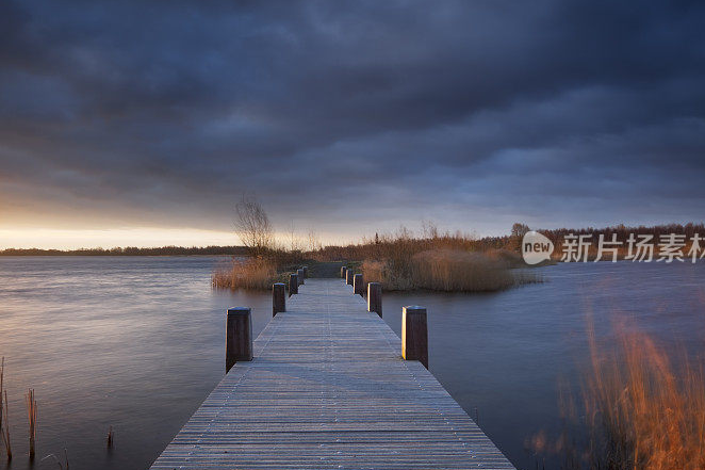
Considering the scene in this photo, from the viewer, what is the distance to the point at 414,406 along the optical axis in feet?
14.4

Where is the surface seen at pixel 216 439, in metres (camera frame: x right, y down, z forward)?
(-0.97, 1.47, 3.58)

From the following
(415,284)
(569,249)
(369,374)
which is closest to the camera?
(369,374)

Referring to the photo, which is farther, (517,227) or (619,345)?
(517,227)

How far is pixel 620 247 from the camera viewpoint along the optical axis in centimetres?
4259

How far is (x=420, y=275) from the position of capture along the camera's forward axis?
1907 cm

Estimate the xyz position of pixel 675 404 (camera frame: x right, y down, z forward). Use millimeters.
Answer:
(2956, 1557, 4756)

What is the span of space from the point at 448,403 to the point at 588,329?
33.3ft

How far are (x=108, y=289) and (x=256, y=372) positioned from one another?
2637cm

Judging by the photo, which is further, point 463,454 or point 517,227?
point 517,227

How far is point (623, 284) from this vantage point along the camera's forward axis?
23.8m

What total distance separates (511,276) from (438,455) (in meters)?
19.2

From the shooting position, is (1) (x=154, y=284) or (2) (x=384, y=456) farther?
(1) (x=154, y=284)

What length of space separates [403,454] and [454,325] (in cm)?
1033

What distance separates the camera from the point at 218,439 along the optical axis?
3580mm

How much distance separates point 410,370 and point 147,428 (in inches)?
135

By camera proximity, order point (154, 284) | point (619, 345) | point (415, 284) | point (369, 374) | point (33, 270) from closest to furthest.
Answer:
point (369, 374) → point (619, 345) → point (415, 284) → point (154, 284) → point (33, 270)

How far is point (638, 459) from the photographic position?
4.48 m

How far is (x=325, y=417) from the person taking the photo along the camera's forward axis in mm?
4102

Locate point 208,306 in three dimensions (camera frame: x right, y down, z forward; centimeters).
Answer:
(-538, 267, 1874)

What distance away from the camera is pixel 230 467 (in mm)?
3103

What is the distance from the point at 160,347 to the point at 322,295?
446cm

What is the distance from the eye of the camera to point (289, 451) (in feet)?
11.1
